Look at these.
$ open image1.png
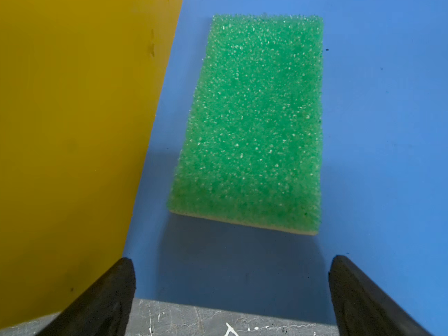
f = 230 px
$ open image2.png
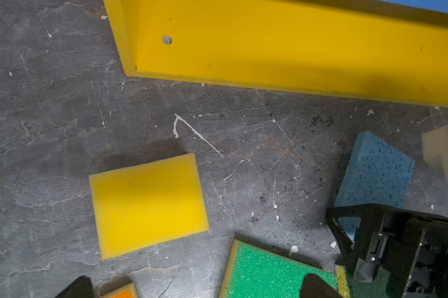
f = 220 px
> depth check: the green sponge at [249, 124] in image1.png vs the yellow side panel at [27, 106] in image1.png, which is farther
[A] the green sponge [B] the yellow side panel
A
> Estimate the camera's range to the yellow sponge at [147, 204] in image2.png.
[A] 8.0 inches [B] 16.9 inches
A
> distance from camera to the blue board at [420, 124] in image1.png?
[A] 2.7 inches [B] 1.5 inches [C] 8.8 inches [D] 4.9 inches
D
